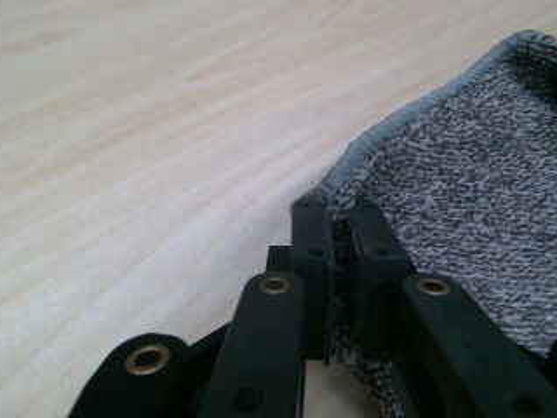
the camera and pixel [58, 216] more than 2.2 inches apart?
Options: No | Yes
Yes
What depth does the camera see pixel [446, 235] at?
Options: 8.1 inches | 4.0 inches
4.0 inches
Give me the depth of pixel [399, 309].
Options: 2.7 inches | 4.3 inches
2.7 inches
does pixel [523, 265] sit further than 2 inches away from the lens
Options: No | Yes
Yes
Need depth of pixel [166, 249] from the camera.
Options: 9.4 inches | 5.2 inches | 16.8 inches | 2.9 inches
5.2 inches
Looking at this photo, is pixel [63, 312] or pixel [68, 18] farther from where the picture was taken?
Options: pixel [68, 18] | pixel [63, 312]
pixel [68, 18]
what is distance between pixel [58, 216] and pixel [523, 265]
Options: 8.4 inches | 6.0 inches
6.0 inches
